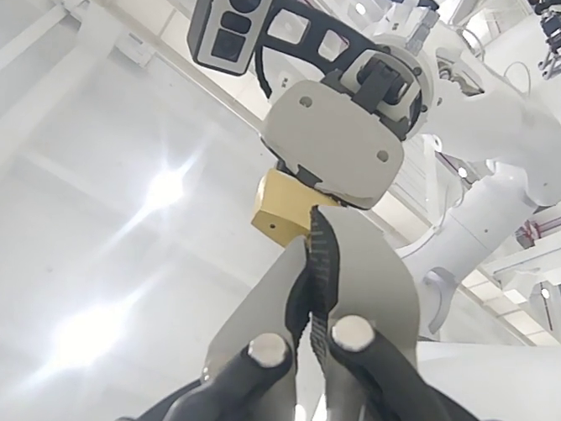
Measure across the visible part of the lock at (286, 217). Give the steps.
Real span ≈ 2.4 cm
Edges: (274, 241), (304, 184)
Apparent span = √((304 − 274)² + (241 − 184)²) = 64 px
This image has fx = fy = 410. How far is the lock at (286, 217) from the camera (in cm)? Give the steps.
Depth = focal length × real span ÷ apparent span = 410 × 2.4 ÷ 64 = 15.4 cm
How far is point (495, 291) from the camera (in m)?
6.295
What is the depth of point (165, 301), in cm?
413.0
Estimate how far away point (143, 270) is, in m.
4.100
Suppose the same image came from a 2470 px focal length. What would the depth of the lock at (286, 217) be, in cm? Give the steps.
Depth = focal length × real span ÷ apparent span = 2470 × 2.4 ÷ 64 = 92.6 cm
